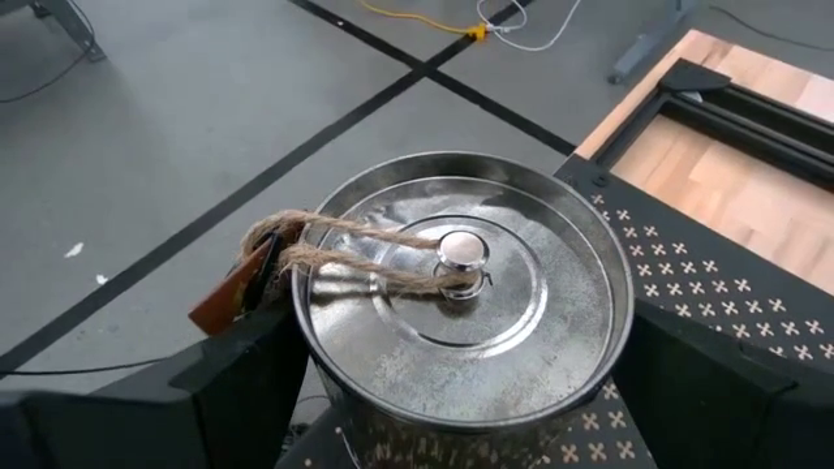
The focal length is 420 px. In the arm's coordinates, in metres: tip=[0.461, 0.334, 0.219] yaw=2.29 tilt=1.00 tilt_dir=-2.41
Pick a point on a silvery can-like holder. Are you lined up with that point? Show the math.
Silvery can-like holder: at (464, 306)
Where the gripper would land, going straight down: (459, 312)
Error right in the picture: about 0.000 m
Error up in the picture: about -0.006 m
Picture right, in the arm's axes = (cos(yaw), sin(yaw)) = (cos(2.29), sin(2.29)) = (-0.659, 0.752)
Picture up, in the arm's axes = (-sin(yaw), cos(yaw)) = (-0.752, -0.659)
Move = error right * picture right + error up * picture up = 0.000 * (-0.659, 0.752) + (-0.006) * (-0.752, -0.659) = (0.005, 0.004) m
New position = tip + move = (0.461, 0.334) + (0.005, 0.004) = (0.466, 0.338) m
Length of the move = sqrt(0.005^2 + 0.004^2) = 0.006 m
Lined up (within 0.02 m)? 0.006 < 0.02, so yes
